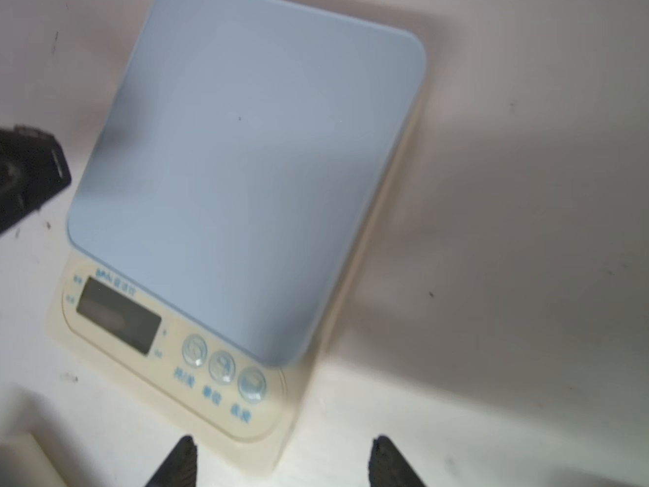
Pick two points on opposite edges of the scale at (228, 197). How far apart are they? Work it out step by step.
Actual size ≈ 17.1 cm
Edge pixels: (147, 401), (305, 6)
Size in pixels = √((305 - 147)² + (401 - 6)²) = 425 px
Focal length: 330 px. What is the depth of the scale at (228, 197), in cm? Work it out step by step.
Depth = focal length × actual size / size in pixels = 330 × 17.1 / 425 = 13.3 cm
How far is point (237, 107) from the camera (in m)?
0.133
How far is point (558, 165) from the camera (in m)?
0.128
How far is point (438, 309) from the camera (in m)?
0.136
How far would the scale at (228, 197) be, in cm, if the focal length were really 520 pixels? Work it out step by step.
Depth = focal length × actual size / size in pixels = 520 × 17.1 / 425 = 20.9 cm
